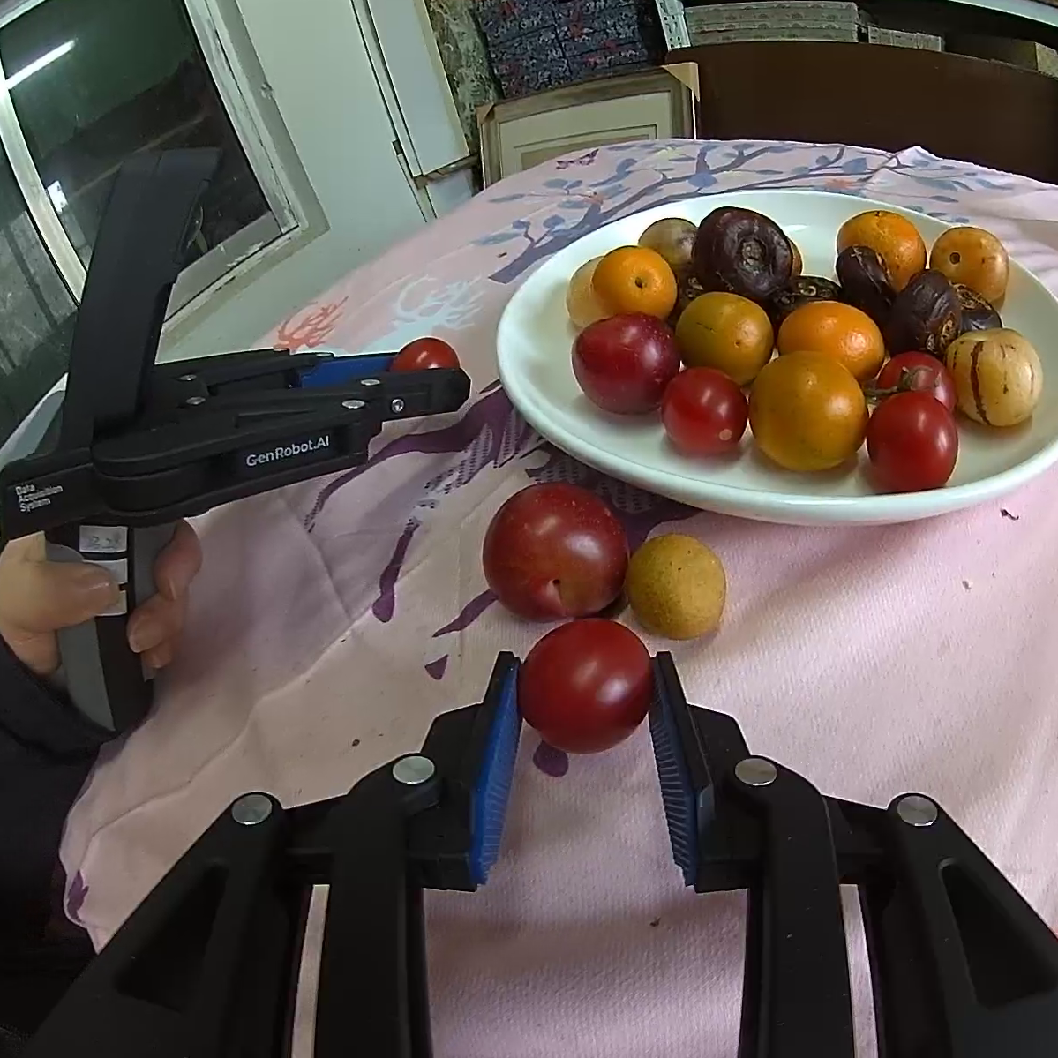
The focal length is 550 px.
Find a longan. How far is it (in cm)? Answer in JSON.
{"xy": [677, 586], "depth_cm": 13.6}
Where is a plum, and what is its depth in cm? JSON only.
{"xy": [555, 564], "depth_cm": 14.3}
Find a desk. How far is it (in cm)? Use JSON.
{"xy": [981, 681], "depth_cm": 11.4}
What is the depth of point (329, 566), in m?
0.204
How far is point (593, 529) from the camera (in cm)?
14.3
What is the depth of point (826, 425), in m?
0.145
